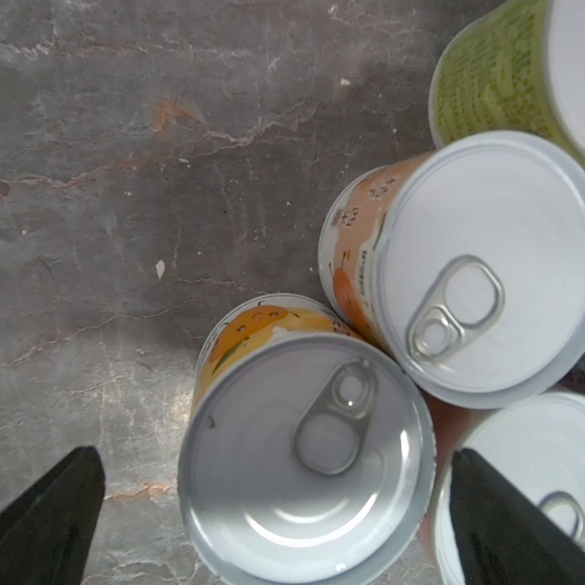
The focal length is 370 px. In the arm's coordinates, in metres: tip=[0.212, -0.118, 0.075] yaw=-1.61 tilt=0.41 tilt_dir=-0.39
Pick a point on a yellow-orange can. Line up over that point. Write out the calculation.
Yellow-orange can: pixel (307, 457)
Going straight down, the gripper lands at: (263, 454)
Gap right in the image: about 0.012 m
Gap up in the image: about -0.002 m
Image right, in the arm's axes = (cos(yaw), sin(yaw)) = (cos(-1.61), sin(-1.61)) = (-0.039, -0.999)
Image up, in the arm's axes = (-sin(yaw), cos(yaw)) = (0.999, -0.039)
Move = gap right * image right + gap up * image up = 0.012 * (-0.039, -0.999) + (-0.002) * (0.999, -0.039) = (-0.002, -0.012) m
Goal = tip + move = (0.212, -0.118) + (-0.002, -0.012) = (0.210, -0.130) m
Distance to move = sqrt((-0.002)^2 + (-0.012)^2) = 0.012 m
Lined up already (within 0.02 m)? 0.012 < 0.02, so yes
